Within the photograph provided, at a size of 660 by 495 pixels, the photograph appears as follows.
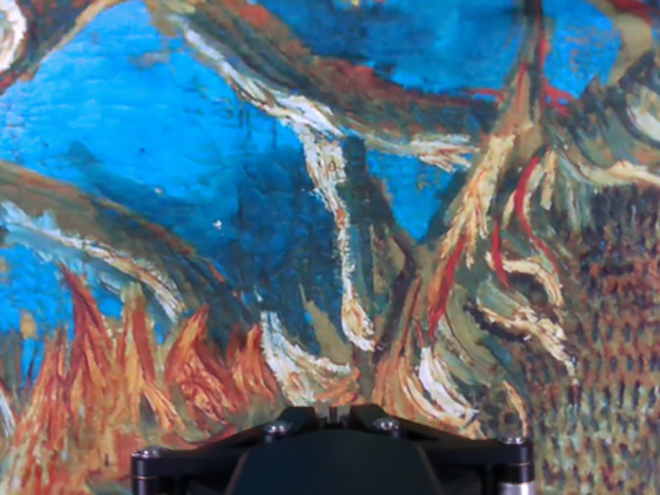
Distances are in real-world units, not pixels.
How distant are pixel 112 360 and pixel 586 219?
25.7 cm

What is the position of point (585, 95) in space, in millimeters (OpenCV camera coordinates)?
(136, -81, 332)

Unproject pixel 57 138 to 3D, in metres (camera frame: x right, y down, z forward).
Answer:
(-0.143, -0.057, 0.329)

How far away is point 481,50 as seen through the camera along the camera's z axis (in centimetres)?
33.2

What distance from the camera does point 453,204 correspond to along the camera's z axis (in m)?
0.328

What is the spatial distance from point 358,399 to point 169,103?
18.4cm

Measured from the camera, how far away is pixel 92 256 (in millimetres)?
323

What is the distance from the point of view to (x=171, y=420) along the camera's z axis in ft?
1.048

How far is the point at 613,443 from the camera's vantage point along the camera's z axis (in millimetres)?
319

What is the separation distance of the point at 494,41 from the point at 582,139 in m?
0.070

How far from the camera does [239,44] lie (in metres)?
0.333

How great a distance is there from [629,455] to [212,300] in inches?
9.06

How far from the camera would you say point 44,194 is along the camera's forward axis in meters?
0.327

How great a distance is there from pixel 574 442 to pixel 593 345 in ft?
0.166

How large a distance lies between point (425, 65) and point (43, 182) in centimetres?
21.0

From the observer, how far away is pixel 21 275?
324 millimetres

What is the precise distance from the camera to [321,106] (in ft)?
1.086

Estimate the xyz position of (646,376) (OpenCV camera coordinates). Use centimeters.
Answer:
(16.5, 6.7, 32.1)
